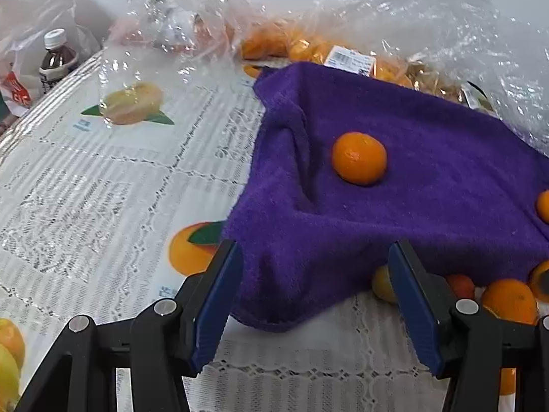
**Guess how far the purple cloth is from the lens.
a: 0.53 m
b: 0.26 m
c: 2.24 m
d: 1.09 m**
b

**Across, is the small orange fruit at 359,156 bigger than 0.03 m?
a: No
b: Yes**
b

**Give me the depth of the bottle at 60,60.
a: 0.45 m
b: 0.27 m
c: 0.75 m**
b

